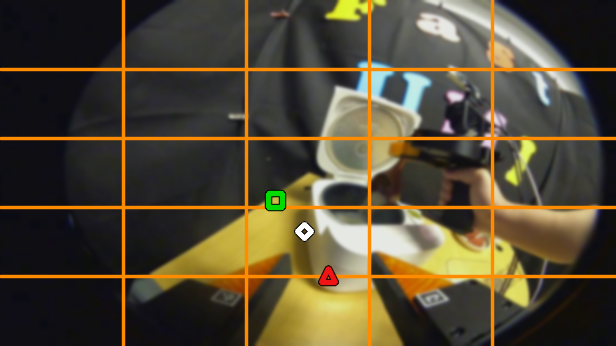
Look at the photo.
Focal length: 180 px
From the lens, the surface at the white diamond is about four hundred seventy-nine millimetres away.
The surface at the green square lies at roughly six hundred twelve millimetres from the camera.
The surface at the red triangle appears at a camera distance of two hundred fifty-eight millimetres.
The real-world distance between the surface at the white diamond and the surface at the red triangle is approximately two hundred twenty-five millimetres.
